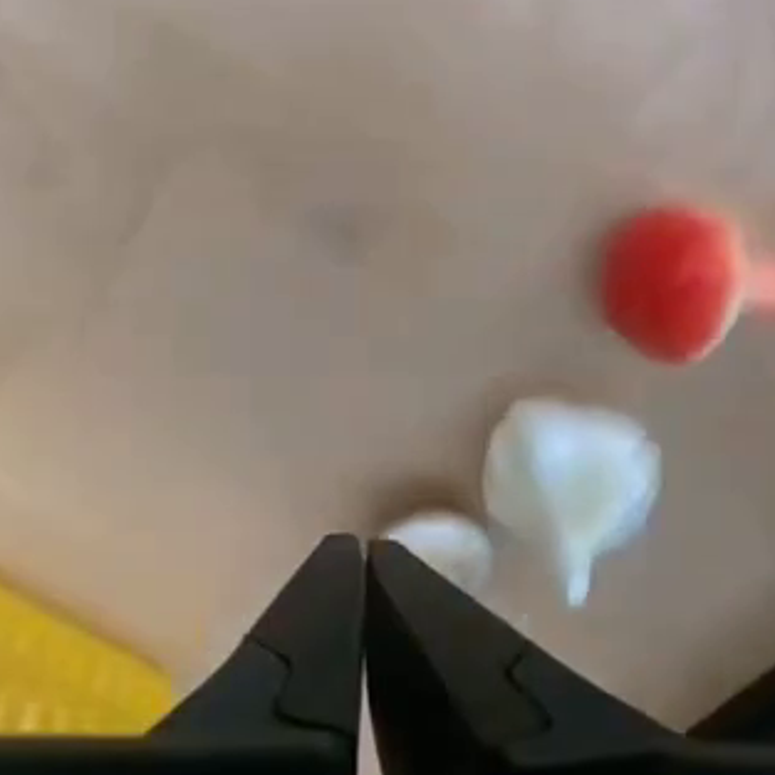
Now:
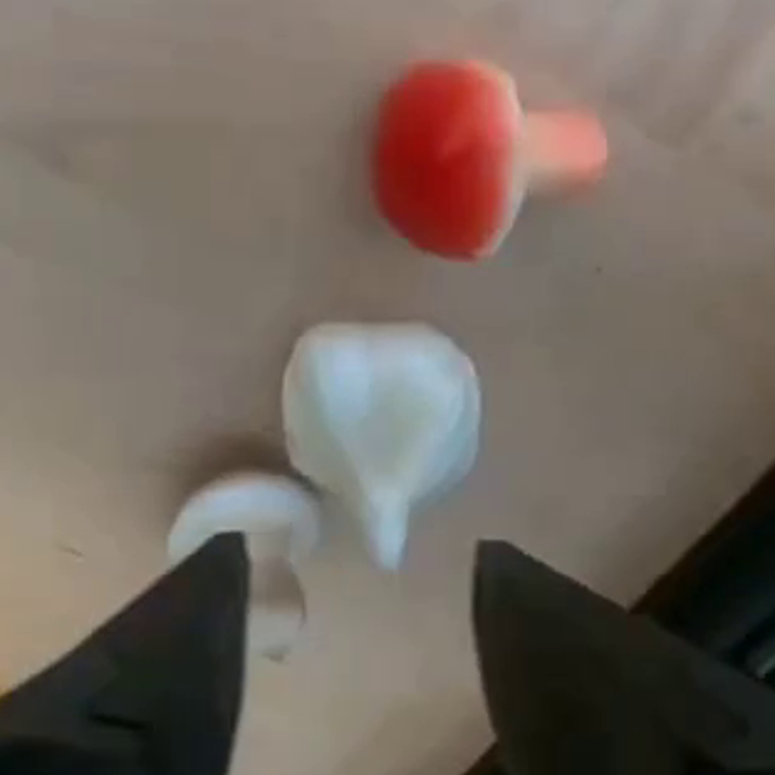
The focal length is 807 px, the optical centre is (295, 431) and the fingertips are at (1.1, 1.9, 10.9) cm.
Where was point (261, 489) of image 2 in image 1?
[455, 524]
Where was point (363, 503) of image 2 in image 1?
[557, 551]
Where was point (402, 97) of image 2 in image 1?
[643, 232]
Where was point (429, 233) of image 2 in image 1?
[644, 341]
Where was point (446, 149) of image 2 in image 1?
[676, 282]
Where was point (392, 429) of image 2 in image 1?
[588, 497]
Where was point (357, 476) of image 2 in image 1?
[555, 529]
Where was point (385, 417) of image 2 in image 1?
[586, 479]
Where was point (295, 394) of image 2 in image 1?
[506, 455]
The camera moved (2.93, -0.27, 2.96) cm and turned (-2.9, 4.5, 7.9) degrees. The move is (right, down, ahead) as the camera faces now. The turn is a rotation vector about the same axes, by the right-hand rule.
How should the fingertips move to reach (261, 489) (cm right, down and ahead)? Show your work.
Same point in image 1: (455, 524)
Lens distortion: small
Corrected for the turn = (455, 524) rotated by (2.9, -4.5, -7.9) degrees = (398, 464)
Shift in x = 398 − 261 = 137 px
Pixels from centre = 398 − 295 = 103 px
Depth = (focal length × move right − pixels from centre × move ahead) ÷ shift = (807 × 2.93 − 103 × 2.96) ÷ 137 = (2364.51 − 304.88) ÷ 137 = 2059.63 ÷ 137 = 15.0 cm
Right of the camera = (x − centre x) × depth ÷ focal length = (261 − 295) × 15.0 ÷ 807 = -0.6 cm
Down from the camera = (y − centre y) × depth ÷ focal length = (489 − 431) × 15.0 ÷ 807 = 1.1 cm
From the fingertips = (right, down, depth) − fingertips = (-0.6, 1.1, 15.0) − (1.1, 1.9, 10.9) = (-1.7, -0.8, 4.1) cm
Between the fingers? no
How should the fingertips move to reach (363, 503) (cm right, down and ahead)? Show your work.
Same point in image 1: (557, 551)
Lens distortion: small
Corrected for the turn = (557, 551) rotated by (2.9, -4.5, -7.9) degrees = (498, 476)
Shift in x = 498 − 363 = 135 px
Pixels from centre = 498 − 295 = 203 px
Depth = (focal length × move right − pixels from centre × move ahead) ÷ shift = (807 × 2.93 − 203 × 2.96) ÷ 135 = (2364.51 − 600.88) ÷ 135 = 1763.63 ÷ 135 = 13.1 cm
Right of the camera = (x − centre x) × depth ÷ focal length = (363 − 295) × 13.1 ÷ 807 = 1.1 cm
Down from the camera = (y − centre y) × depth ÷ focal length = (503 − 431) × 13.1 ÷ 807 = 1.2 cm
From the fingertips = (right, down, depth) − fingertips = (1.1, 1.2, 13.1) − (1.1, 1.9, 10.9) = (0.0, -0.7, 2.2) cm
Between the fingers? no
